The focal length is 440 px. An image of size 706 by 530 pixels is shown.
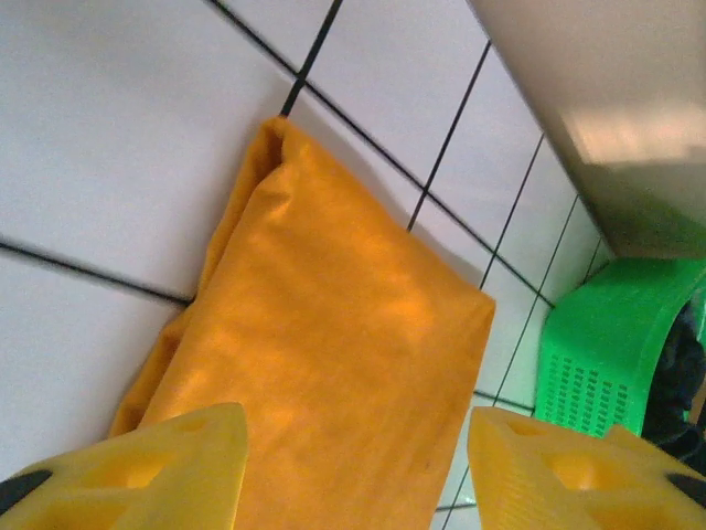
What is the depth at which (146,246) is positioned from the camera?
15.2cm

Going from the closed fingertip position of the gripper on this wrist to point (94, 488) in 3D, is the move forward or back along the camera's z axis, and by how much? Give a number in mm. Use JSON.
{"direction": "back", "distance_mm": 33}

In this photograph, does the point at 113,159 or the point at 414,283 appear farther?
the point at 414,283

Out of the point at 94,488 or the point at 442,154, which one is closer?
the point at 94,488

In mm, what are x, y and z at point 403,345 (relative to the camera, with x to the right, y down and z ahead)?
(28, 41, 231)

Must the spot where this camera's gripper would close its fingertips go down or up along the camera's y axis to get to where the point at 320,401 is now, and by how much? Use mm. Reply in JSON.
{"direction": "down", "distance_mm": 26}

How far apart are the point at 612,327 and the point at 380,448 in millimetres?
242

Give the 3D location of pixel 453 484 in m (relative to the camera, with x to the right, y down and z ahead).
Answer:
(0.087, 0.182, 0.365)

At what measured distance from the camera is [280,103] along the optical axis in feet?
0.568

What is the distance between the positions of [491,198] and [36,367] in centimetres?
26.3

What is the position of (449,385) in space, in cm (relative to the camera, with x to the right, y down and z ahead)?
(6.2, 7.4, 27.3)

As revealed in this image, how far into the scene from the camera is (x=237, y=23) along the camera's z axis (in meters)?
0.154

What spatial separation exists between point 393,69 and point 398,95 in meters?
0.013

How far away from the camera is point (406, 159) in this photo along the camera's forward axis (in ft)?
0.754

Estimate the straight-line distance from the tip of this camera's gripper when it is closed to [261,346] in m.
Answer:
0.084

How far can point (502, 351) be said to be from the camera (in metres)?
0.364

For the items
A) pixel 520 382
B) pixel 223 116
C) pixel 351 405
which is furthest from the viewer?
pixel 520 382

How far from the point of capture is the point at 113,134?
13.6 cm

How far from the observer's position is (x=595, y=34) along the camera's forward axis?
0.805 feet

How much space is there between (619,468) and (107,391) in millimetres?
156

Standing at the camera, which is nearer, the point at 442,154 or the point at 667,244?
the point at 442,154

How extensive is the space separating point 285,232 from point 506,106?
0.638ft

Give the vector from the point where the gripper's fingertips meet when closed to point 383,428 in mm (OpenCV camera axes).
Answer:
(16, 52, 138)

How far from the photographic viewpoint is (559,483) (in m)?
0.062

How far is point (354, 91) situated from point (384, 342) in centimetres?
12.1

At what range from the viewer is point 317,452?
0.197 meters

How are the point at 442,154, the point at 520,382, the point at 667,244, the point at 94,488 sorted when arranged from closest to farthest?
the point at 94,488 → the point at 442,154 → the point at 520,382 → the point at 667,244
